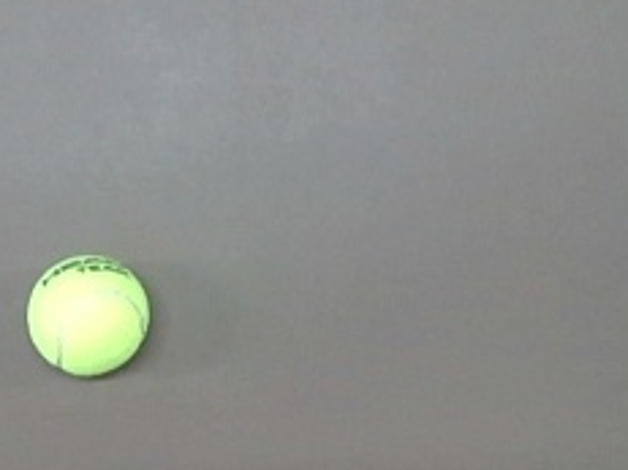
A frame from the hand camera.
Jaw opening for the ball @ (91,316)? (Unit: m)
roughly 0.068m
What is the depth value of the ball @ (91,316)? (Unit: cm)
Close to 56.0cm.
